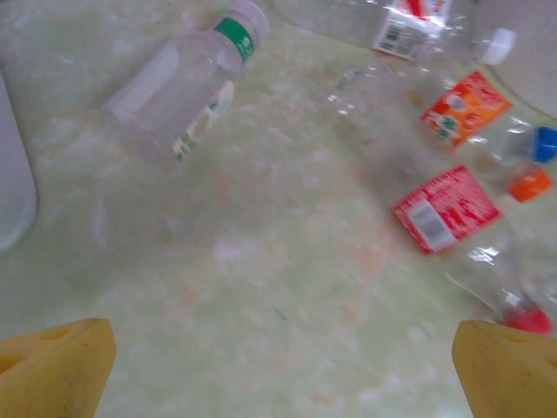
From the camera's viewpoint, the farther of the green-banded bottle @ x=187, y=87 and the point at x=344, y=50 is the point at x=344, y=50.
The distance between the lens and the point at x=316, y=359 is 25.0 cm.
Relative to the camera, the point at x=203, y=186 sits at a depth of 28.4 cm.
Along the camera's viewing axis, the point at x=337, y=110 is 32.4 cm out.
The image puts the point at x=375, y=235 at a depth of 28.7 cm.
